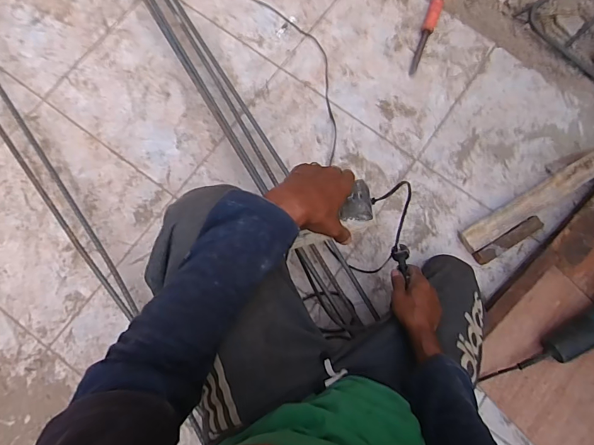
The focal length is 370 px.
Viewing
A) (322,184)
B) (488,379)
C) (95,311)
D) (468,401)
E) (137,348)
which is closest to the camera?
(137,348)

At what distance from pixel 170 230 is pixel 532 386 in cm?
77.7

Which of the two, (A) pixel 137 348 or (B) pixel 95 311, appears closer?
(A) pixel 137 348

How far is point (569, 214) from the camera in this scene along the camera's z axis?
0.765 meters

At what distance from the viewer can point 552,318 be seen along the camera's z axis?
0.768 m

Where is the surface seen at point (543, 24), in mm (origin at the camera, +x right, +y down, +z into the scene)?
(698, -560, 964)

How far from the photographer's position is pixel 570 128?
0.835 m

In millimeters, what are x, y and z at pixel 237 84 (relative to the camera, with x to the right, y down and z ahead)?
(-142, -340, 899)

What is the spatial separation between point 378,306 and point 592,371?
45.6 cm

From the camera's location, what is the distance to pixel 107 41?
0.936 m

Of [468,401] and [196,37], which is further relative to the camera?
[196,37]

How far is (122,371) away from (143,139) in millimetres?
683

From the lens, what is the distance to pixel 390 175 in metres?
0.842

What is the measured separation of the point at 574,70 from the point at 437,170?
44.7cm

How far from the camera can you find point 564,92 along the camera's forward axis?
85.1 centimetres

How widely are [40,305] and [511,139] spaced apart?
1.132 m

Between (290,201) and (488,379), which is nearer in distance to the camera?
(290,201)

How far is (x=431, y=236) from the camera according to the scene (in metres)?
0.816

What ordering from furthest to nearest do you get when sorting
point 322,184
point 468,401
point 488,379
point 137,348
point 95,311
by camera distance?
1. point 95,311
2. point 488,379
3. point 468,401
4. point 322,184
5. point 137,348

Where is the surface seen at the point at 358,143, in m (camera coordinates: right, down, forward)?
(0.147, -0.190, 0.858)

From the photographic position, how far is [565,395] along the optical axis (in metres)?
0.732

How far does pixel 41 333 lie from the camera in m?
0.843
